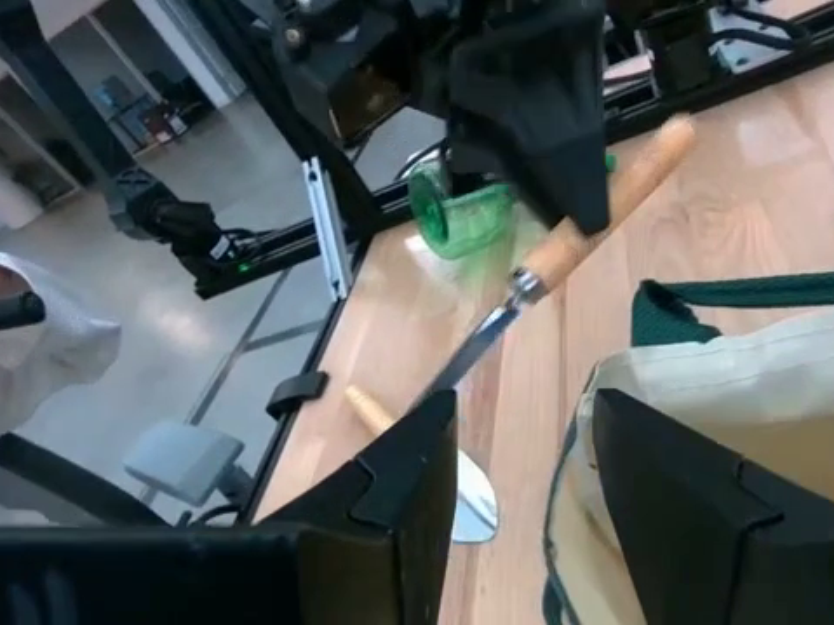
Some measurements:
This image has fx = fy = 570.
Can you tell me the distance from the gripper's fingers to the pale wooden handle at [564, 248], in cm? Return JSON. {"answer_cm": 11.3}
